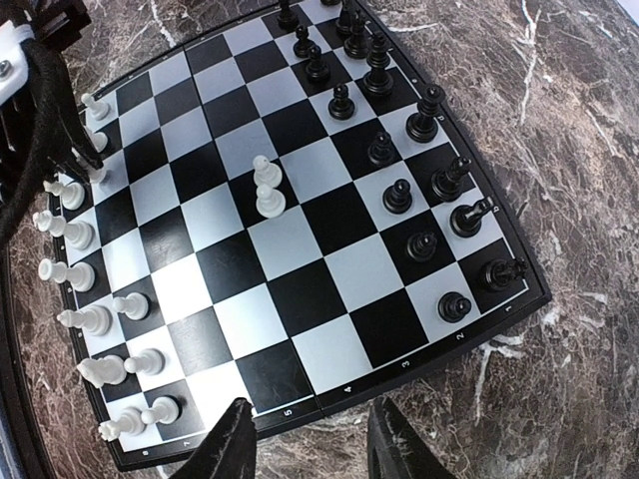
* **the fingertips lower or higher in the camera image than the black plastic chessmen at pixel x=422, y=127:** Lower
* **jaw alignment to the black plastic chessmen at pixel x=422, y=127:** Right 0.06m, then up 0.07m
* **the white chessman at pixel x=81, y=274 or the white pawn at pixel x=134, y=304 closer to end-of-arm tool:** The white pawn
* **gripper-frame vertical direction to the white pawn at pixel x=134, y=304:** Down
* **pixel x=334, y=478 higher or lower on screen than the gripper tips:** Lower
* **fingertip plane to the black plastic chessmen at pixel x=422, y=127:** 0.12m
